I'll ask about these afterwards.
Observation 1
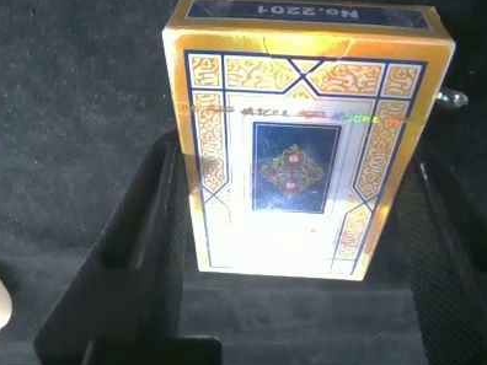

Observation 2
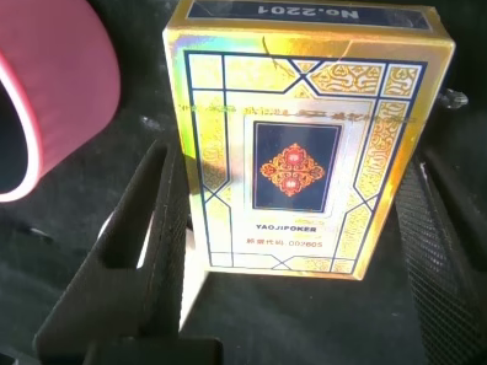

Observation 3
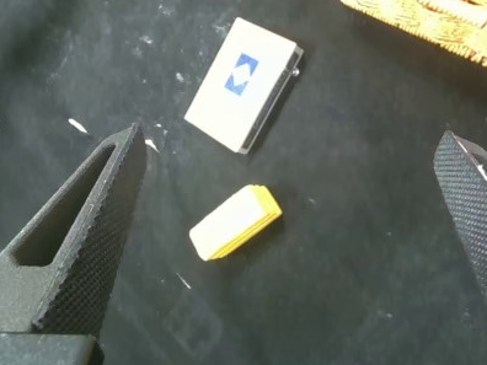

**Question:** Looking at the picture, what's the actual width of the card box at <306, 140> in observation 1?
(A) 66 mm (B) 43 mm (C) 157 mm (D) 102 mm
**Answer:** A

